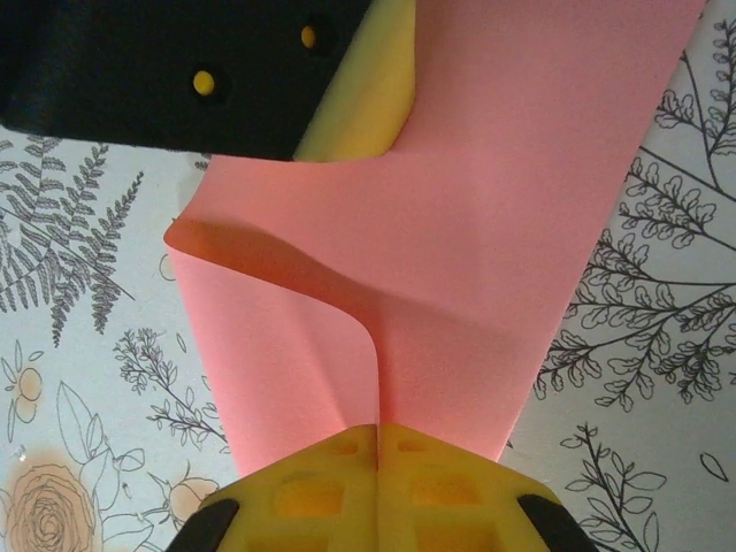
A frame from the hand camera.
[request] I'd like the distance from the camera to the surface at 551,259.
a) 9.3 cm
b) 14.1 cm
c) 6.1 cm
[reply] a
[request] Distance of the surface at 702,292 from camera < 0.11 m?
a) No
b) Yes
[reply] b
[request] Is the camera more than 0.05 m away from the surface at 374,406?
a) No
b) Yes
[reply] b
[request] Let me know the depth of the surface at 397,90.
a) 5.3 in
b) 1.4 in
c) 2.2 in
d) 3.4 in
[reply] d
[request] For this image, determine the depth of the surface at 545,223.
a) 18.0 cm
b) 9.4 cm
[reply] b
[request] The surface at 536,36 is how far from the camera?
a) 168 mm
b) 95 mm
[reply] b
